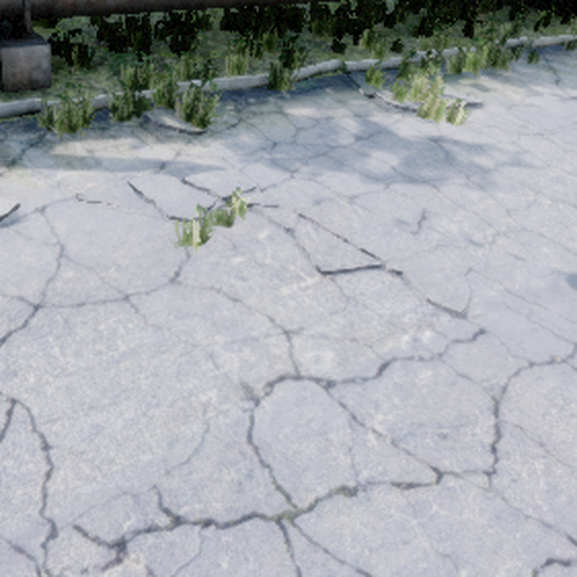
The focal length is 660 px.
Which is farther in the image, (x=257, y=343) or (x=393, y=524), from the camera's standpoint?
(x=257, y=343)

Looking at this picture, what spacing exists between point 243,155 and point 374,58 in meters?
3.85

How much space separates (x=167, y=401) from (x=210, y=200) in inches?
94.3

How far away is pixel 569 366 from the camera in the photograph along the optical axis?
4.88 metres

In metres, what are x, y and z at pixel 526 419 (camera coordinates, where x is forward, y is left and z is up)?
(4.36, -1.46, -0.81)

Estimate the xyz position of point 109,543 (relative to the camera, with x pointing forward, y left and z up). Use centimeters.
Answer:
(310, 87, -121)

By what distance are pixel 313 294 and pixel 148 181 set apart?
6.45 ft

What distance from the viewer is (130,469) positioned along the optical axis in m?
3.45

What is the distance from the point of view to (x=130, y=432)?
3637 mm

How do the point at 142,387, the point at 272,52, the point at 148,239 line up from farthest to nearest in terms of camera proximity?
the point at 272,52
the point at 148,239
the point at 142,387

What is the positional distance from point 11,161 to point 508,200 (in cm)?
487

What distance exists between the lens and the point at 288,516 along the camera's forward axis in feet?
11.3

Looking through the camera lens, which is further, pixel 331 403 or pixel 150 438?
pixel 331 403

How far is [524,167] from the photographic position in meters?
7.63

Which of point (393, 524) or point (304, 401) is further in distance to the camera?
point (304, 401)

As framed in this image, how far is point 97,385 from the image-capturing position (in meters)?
3.86

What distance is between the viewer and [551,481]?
157 inches

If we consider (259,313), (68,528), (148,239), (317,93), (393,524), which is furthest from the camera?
(317,93)

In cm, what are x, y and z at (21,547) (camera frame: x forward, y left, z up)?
(299, 126, -120)

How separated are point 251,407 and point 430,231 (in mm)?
2868

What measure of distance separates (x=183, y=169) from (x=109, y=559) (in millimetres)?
4006

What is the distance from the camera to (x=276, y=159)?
22.1 feet

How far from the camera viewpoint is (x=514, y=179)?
7.31 metres
